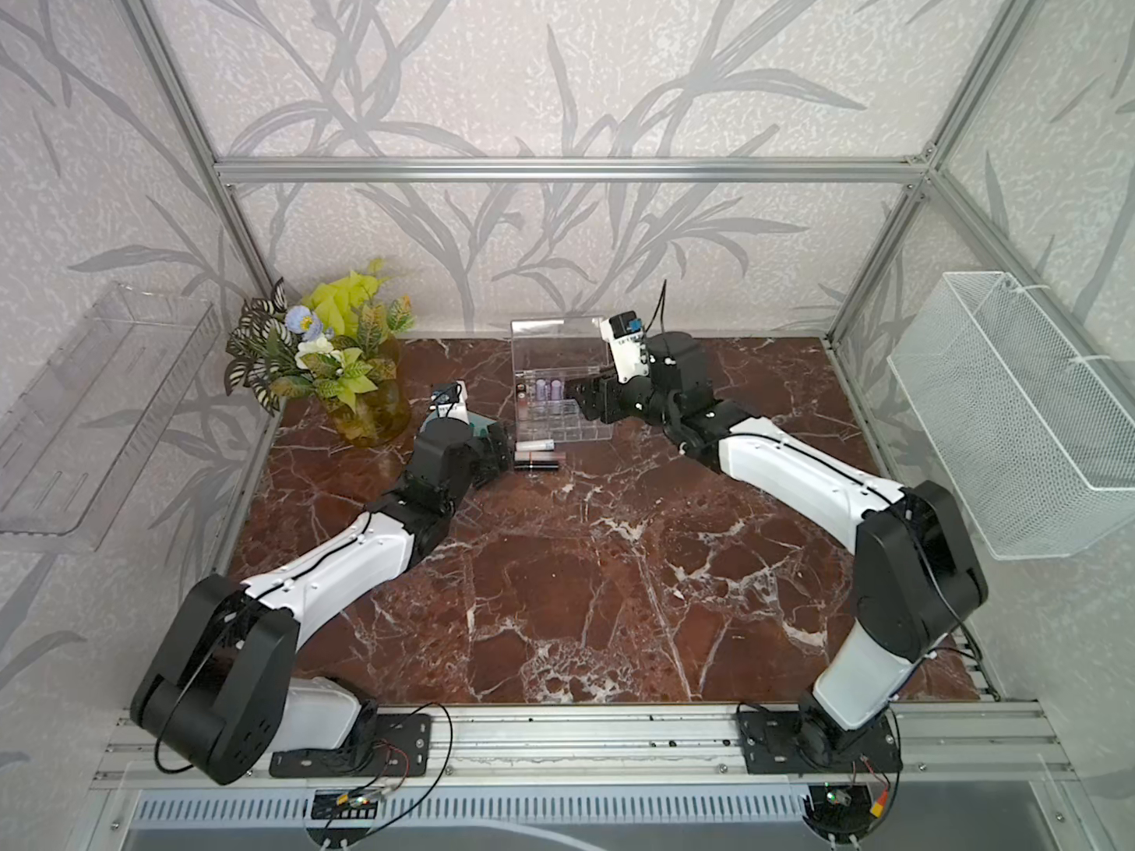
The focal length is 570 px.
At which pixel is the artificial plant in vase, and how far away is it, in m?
(336, 345), 0.905 m
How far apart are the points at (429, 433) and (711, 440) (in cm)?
32.1
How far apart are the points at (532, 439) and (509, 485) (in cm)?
9.4
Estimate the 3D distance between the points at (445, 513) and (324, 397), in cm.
34.1
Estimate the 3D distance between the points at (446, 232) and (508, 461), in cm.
50.3
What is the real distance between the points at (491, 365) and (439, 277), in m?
0.206
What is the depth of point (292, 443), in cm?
106.3
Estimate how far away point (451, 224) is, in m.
1.072
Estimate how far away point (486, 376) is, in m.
1.170
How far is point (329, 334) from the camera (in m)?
0.911
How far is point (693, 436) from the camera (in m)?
0.659
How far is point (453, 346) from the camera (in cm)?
122.3
